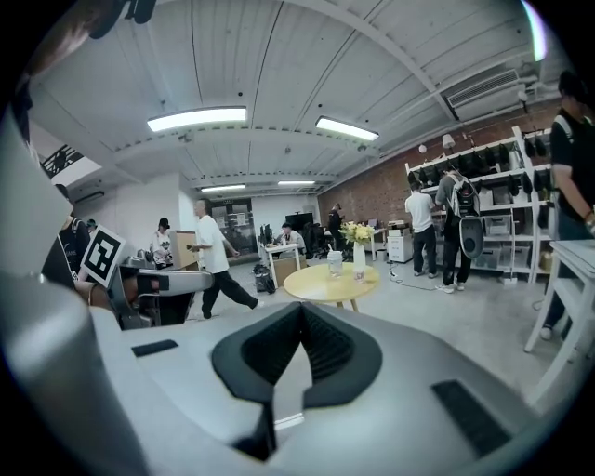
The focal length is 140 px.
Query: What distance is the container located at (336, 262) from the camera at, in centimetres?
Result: 85.2 centimetres
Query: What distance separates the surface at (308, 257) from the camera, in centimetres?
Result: 320.8 centimetres
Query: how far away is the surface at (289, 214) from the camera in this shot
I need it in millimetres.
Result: 5188 millimetres
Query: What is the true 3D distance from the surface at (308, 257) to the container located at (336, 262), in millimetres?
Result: 2381 millimetres
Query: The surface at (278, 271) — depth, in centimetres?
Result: 260.1 centimetres
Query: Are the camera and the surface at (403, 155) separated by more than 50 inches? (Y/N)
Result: Y
